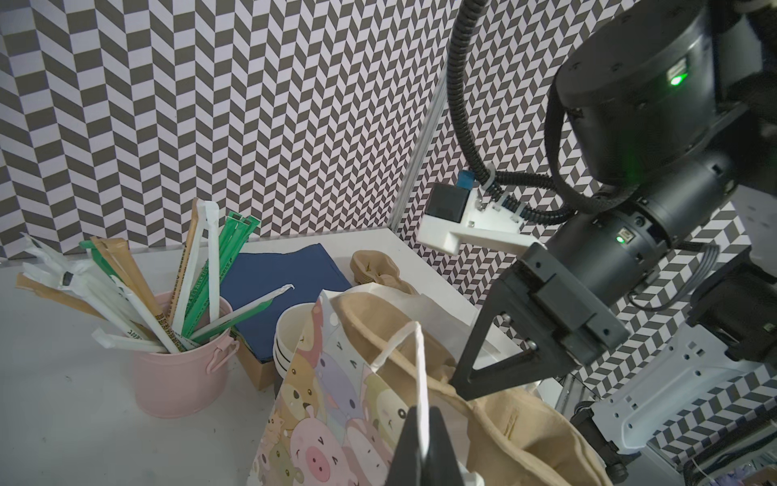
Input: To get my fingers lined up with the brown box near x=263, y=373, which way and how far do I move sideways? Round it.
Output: Just about 21 centimetres to the left.
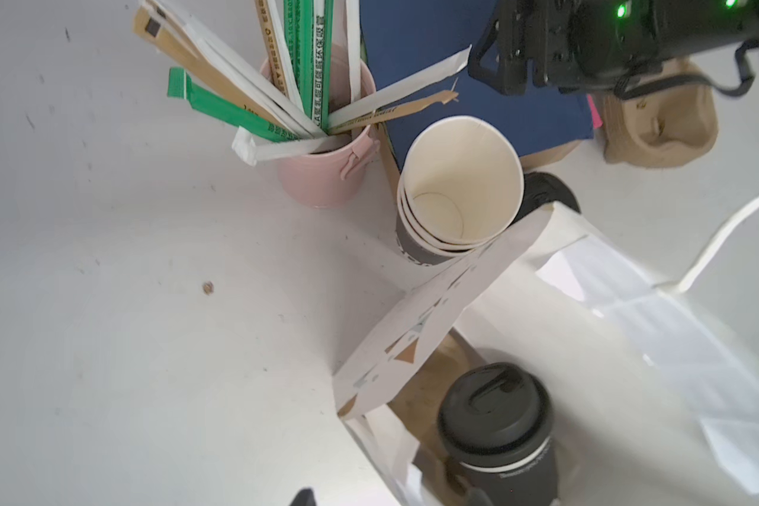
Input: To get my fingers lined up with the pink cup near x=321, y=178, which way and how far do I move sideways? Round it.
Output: Just about 4 centimetres to the left.
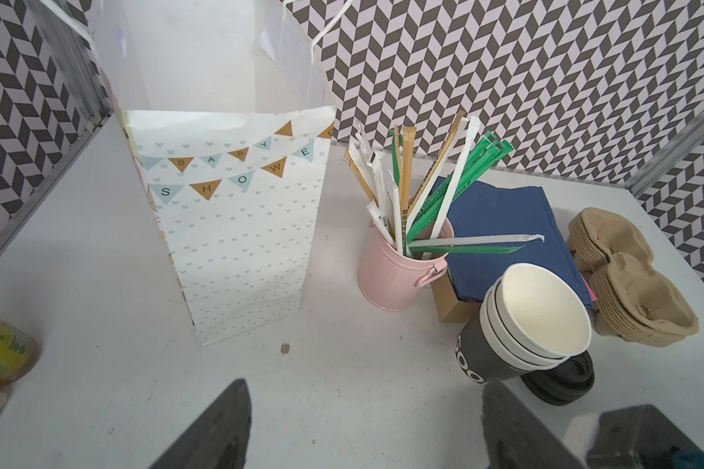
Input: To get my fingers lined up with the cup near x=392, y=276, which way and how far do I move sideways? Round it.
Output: Just about 5 centimetres to the right.
